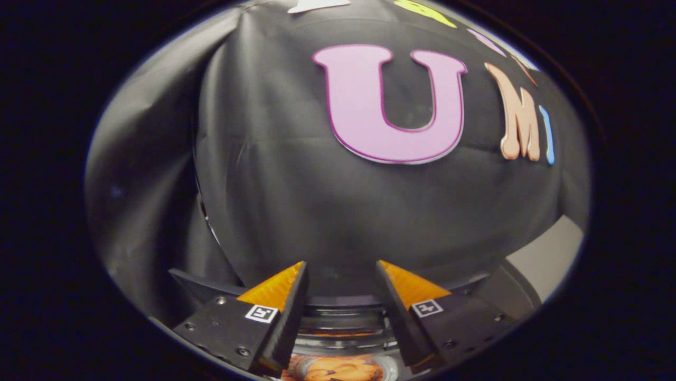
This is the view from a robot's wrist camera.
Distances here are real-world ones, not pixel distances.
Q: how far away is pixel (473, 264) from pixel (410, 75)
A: roughly 21.4 inches
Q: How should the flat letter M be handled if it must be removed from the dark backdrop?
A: It should be held gently by its edges and peeled away slowly to avoid bending or tearing it.
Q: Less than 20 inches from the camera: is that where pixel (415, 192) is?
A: yes
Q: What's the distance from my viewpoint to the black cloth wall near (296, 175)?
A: roughly 11.2 inches
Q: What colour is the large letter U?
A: Light purple with a darker purple outline.
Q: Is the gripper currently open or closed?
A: The gripper is open, with a clear gap between its two fingers.
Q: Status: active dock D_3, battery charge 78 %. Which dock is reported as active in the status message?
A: The active dock is reported as D_3.
